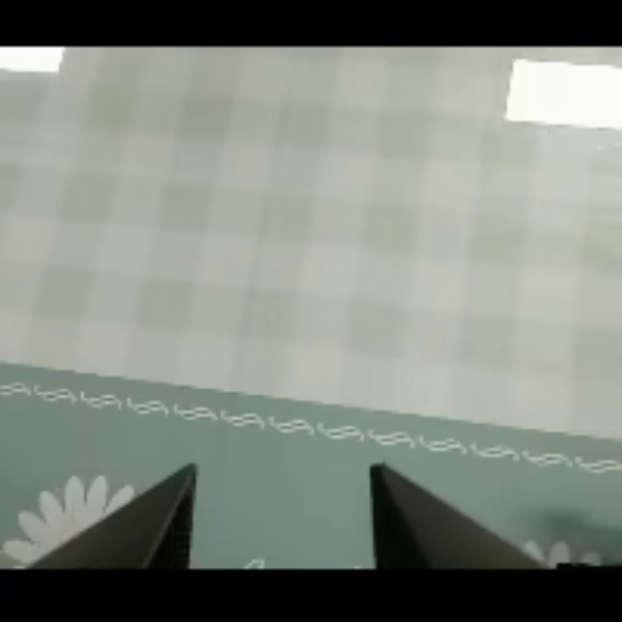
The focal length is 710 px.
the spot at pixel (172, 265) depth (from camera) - 540 millimetres
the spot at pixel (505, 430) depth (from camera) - 485 millimetres
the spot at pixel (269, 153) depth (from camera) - 561 millimetres
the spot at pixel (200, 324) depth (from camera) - 523 millimetres
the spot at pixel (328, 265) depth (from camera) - 532 millimetres
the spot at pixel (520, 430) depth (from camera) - 484 millimetres
